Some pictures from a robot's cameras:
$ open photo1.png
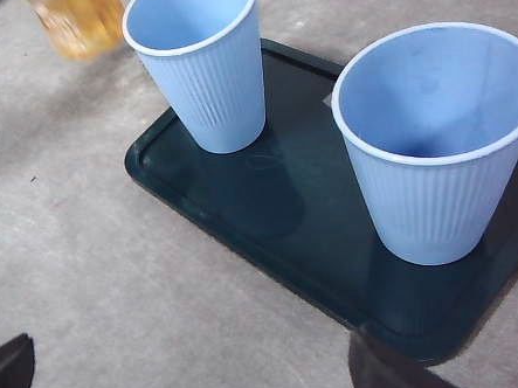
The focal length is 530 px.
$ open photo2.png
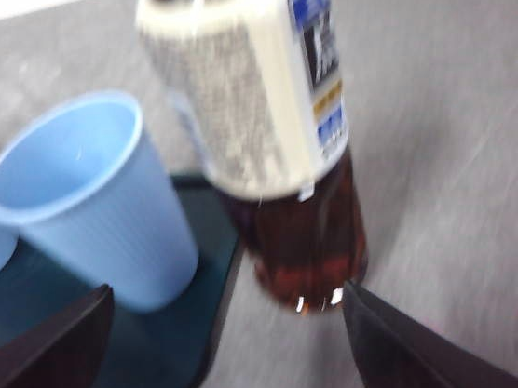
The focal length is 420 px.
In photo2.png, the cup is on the left.
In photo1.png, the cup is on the right.
